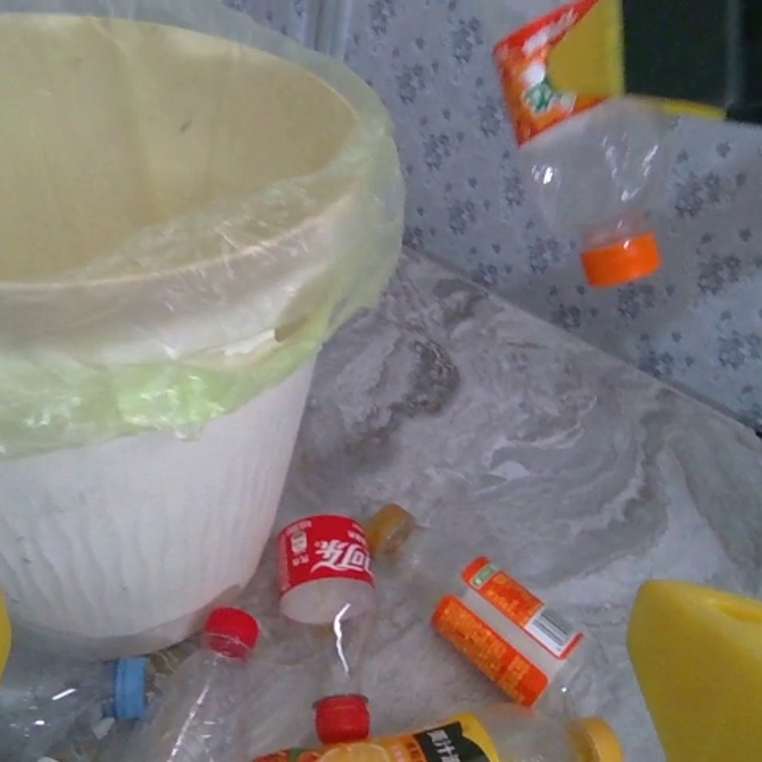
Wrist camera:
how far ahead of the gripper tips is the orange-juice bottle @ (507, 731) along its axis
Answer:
0.150 m.
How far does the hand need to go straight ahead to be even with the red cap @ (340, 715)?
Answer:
0.158 m.
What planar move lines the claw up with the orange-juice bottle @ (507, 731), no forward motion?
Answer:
0.104 m right / 0.239 m down.
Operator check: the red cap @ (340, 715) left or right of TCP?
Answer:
Right.
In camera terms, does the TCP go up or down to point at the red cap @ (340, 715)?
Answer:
Down.
